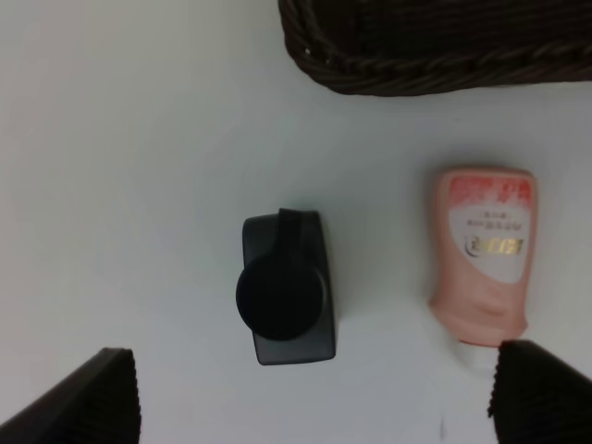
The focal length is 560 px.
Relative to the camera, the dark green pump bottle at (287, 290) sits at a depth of twenty centimetres.
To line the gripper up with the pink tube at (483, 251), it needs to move nine centimetres to the right.
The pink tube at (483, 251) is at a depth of twenty-nine centimetres.
